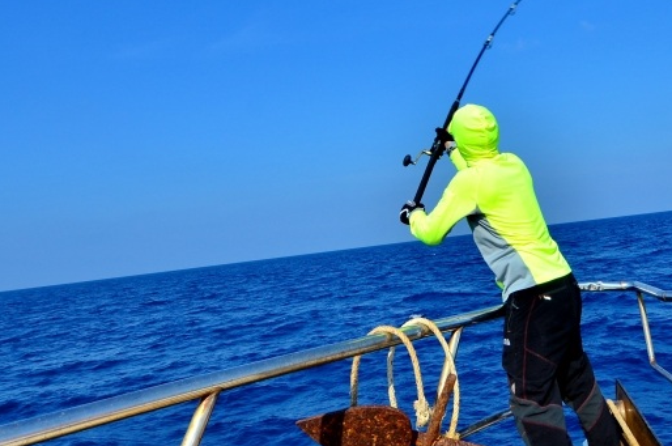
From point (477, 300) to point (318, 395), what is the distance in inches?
448

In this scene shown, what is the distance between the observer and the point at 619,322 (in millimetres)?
15417

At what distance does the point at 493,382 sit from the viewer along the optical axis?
1115 cm

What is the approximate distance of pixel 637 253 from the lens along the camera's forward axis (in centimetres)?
3842

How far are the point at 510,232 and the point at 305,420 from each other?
4.09 feet

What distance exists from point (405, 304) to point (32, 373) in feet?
37.9

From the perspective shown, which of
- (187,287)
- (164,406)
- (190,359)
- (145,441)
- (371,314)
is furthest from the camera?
(187,287)

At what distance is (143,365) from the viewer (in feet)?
61.8

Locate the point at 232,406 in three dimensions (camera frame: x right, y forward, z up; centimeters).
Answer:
(-184, 1383, -343)

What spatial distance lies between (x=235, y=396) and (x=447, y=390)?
13642 millimetres

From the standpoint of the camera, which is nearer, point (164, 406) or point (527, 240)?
point (164, 406)

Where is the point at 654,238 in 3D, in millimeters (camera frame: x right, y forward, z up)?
(27528, 55634, -1523)

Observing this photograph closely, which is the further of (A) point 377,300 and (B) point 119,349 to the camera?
(A) point 377,300

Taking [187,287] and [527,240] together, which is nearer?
[527,240]

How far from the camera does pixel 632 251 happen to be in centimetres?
4009

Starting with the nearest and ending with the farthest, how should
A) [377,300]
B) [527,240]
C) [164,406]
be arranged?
[164,406], [527,240], [377,300]

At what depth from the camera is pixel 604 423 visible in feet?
10.8

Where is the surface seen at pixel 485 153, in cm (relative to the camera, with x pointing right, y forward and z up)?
(68, 302, 31)

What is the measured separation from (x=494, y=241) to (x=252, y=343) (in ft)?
56.2

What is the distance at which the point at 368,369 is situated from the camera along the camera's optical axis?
1328 centimetres

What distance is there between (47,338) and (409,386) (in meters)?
28.0

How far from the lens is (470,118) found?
2.95 m

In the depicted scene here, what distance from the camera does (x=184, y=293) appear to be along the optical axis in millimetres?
62163
